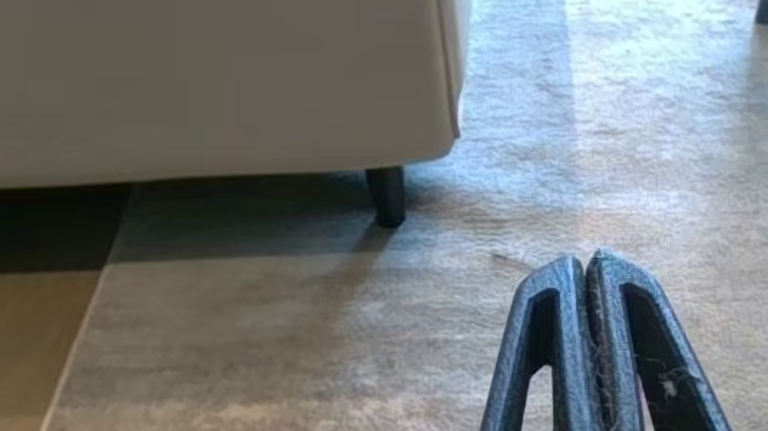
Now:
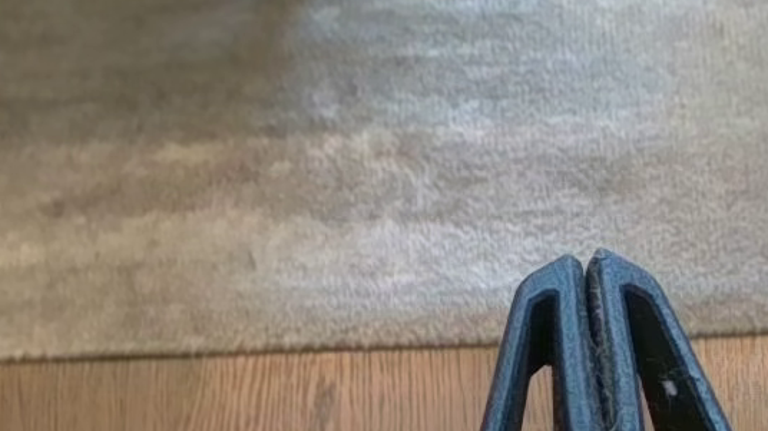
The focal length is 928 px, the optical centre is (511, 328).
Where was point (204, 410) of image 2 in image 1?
out of view
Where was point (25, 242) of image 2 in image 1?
out of view
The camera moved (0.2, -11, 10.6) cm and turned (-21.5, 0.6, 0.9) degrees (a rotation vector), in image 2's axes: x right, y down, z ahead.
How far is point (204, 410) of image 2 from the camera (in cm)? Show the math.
In image 1: out of view, so can't triangulate
Depth ≈ 73.6 cm
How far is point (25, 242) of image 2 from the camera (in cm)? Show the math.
In image 1: out of view, so can't triangulate
Depth ≈ 78.3 cm
